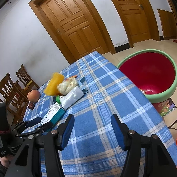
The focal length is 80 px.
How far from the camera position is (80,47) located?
1.689 metres

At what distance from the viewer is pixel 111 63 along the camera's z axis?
291 mm

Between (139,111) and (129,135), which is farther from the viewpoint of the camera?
(139,111)

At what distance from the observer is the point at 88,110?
0.195 metres

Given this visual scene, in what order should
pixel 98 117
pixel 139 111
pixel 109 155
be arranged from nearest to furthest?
pixel 109 155 → pixel 139 111 → pixel 98 117

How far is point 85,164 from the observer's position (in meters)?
0.106

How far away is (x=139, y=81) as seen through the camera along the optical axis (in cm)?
39.2

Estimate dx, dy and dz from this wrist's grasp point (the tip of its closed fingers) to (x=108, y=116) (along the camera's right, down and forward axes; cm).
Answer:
(3.4, 1.1, 3.3)

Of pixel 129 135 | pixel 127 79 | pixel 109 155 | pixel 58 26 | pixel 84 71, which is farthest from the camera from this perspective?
pixel 58 26

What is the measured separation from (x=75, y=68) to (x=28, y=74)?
6.341 feet

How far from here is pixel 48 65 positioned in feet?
5.430

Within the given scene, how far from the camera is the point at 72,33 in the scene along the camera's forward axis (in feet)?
4.829

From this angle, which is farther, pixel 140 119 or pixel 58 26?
pixel 58 26

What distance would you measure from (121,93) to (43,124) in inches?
8.11

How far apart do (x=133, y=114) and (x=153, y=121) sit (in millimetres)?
43

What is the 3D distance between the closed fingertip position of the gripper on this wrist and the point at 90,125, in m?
0.050

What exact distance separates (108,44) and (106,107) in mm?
1638

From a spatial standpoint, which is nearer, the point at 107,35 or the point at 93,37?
the point at 107,35

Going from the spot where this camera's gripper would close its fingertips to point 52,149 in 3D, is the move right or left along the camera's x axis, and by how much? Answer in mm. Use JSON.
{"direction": "left", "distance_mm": 38}

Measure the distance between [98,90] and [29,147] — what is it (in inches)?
7.90

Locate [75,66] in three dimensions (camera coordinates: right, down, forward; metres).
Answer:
(-0.068, -0.114, 0.423)

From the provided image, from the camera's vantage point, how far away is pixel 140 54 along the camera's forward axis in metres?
0.299

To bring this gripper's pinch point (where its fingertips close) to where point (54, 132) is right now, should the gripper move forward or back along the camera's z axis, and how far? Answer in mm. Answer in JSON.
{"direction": "back", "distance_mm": 53}

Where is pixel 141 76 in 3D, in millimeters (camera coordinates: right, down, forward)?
(274, -68, 369)

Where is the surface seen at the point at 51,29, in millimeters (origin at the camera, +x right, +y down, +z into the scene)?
(-712, -1138, 1193)

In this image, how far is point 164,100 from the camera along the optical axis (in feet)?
0.511

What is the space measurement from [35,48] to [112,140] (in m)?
1.931
